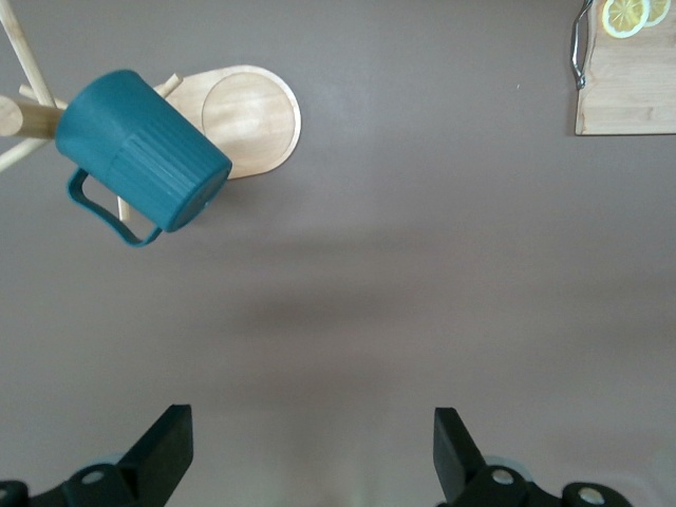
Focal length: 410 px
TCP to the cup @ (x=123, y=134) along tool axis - 5.0 in
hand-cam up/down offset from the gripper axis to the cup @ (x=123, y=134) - up by 5.4 in
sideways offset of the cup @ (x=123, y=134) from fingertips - left by 5.5 in
